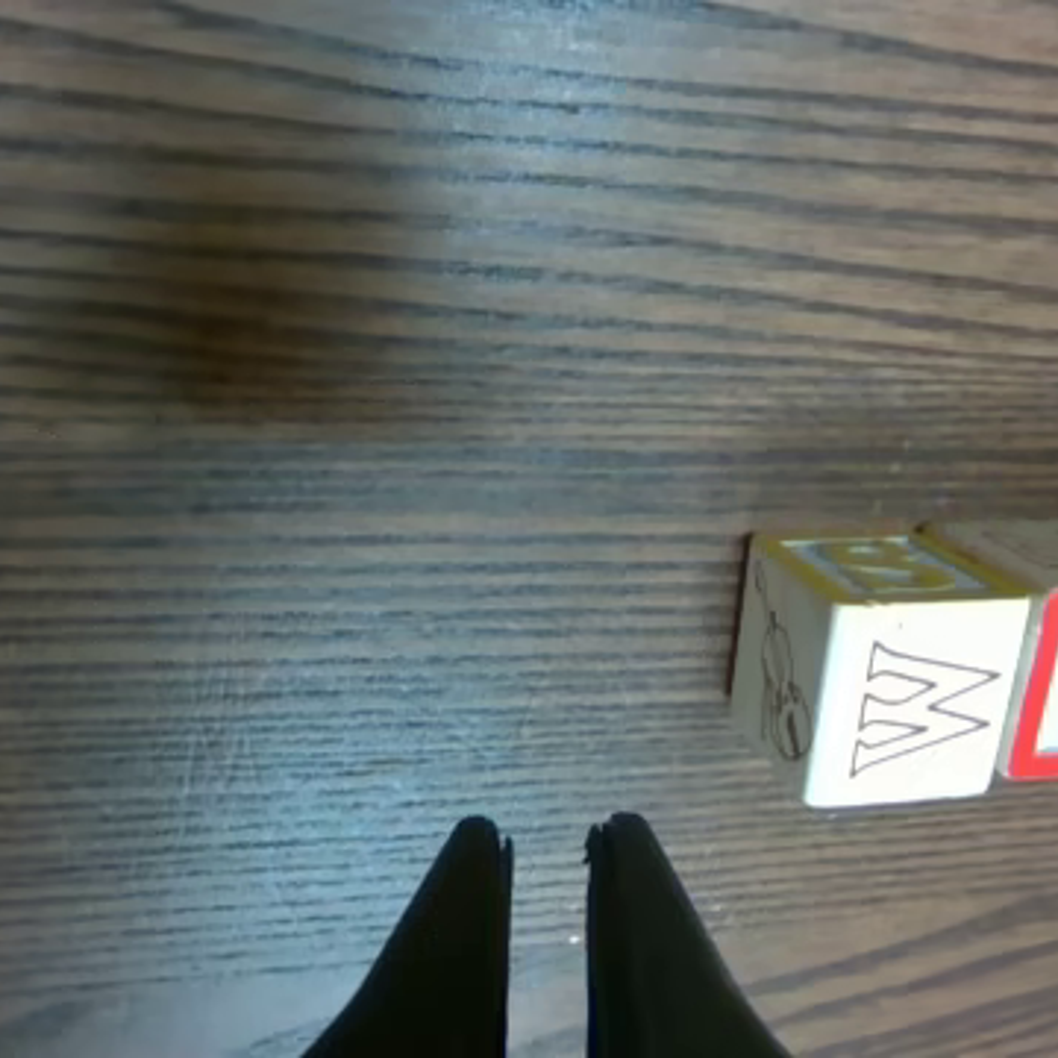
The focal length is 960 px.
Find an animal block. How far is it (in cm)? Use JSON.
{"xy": [880, 627], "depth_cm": 12.3}
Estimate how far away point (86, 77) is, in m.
0.112
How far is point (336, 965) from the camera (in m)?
0.160
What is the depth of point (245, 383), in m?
0.127
